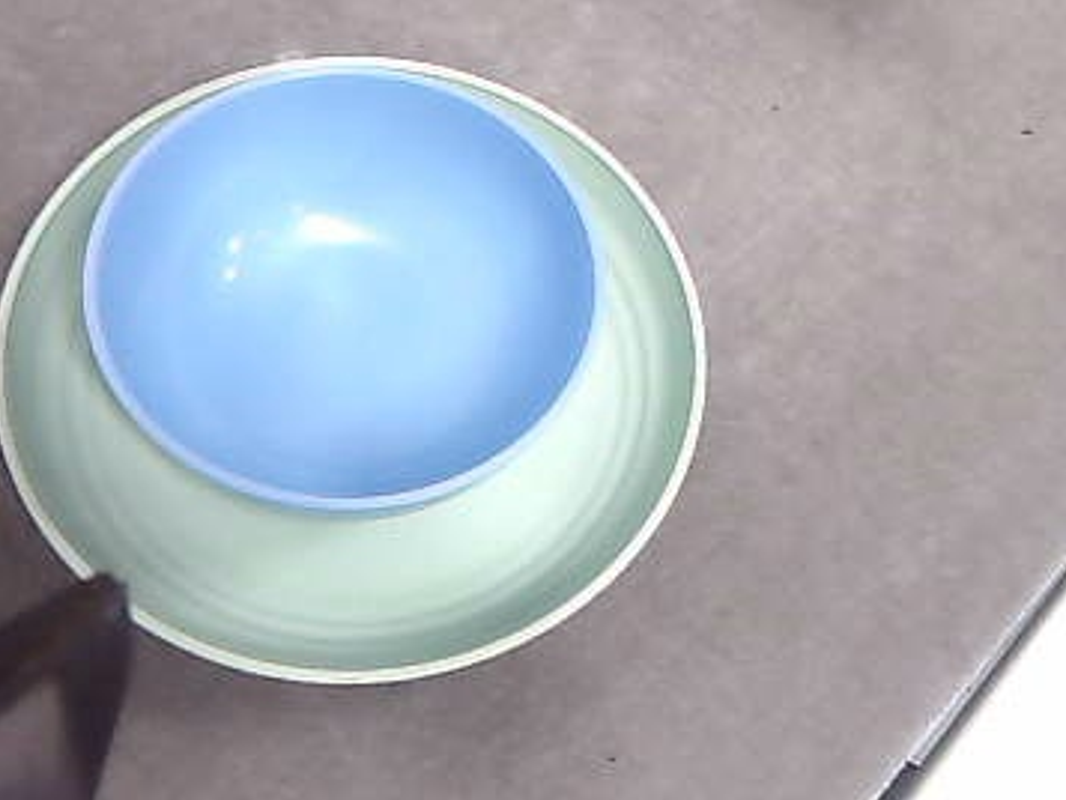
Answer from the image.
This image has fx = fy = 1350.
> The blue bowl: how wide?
Roughly 136 mm.
